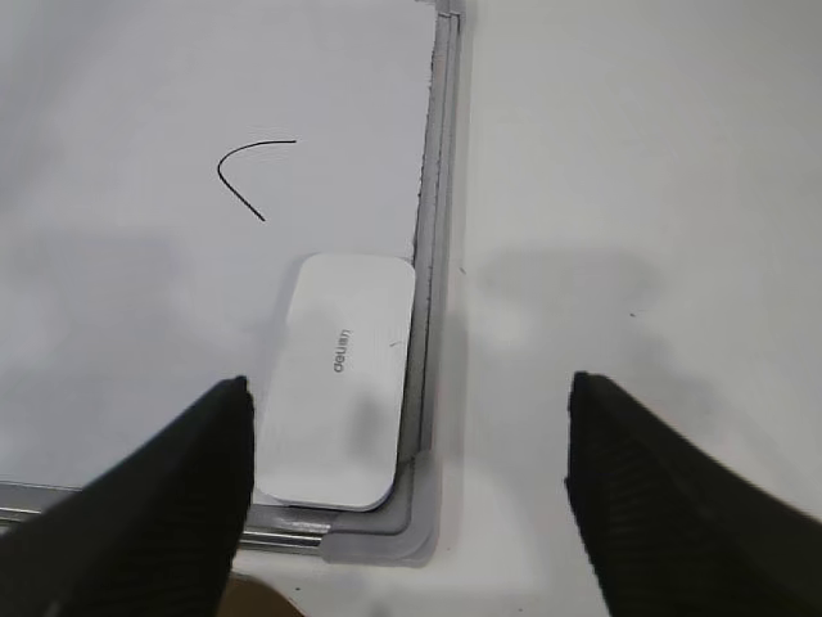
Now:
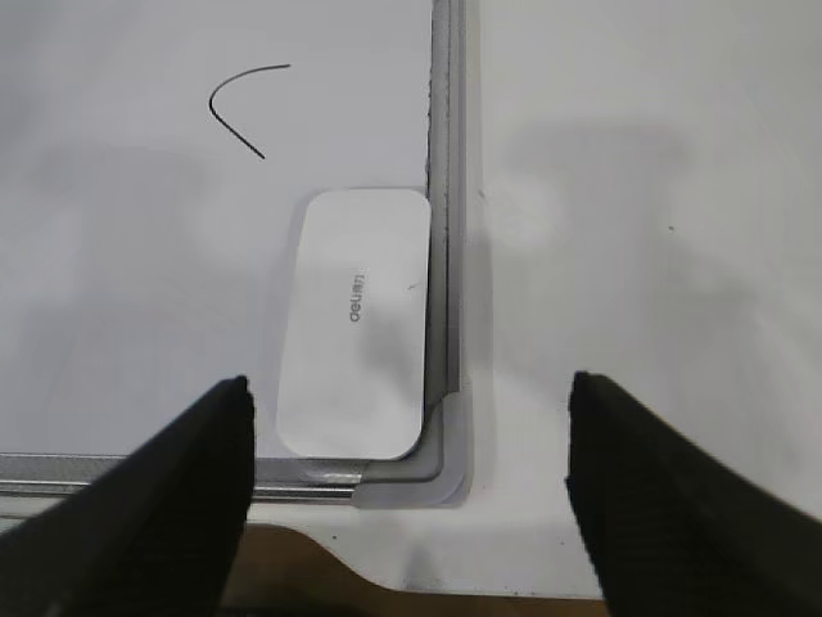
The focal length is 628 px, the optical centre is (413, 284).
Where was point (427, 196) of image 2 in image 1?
[412, 264]
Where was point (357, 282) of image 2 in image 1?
[343, 336]
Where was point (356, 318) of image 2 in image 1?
[340, 368]
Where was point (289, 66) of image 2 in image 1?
[296, 142]
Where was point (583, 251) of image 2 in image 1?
[554, 329]
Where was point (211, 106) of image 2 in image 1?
[219, 171]
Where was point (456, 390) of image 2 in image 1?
[428, 448]
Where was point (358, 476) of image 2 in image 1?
[327, 526]
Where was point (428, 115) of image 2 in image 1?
[418, 195]
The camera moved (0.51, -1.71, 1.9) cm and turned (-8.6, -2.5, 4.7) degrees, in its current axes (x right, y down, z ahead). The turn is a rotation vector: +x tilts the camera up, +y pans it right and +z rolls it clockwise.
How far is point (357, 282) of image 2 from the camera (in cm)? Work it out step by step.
Match in image 1: (343, 336)
Lens distortion: small
With the camera's turn undone = (343, 336) rotated by (8.6, 2.5, -4.7) degrees = (371, 246)
Shift in y = 246 - 282 = -36 px
Pixels from centre = 246 - 284 = -38 px
Depth = (focal length × move down - pixels from centre × move ahead) / shift = (628 × (-1.71) - (-38) × 1.9) / (-36) = (-1073.88 - (-72.2)) / (-36) = -1001.68 / (-36) = 27.8 cm
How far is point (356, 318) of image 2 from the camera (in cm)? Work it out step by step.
Match in image 1: (340, 368)
Lens distortion: small
With the camera's turn undone = (340, 368) rotated by (8.6, 2.5, -4.7) degrees = (371, 278)
Shift in y = 278 - 318 = -40 px
Pixels from centre = 278 - 284 = -6 px
Depth = (focal length × move down - pixels from centre × move ahead) / shift = (628 × (-1.71) - (-6) × 1.9) / (-40) = (-1073.88 - (-11.4)) / (-40) = -1062.48 / (-40) = 26.6 cm
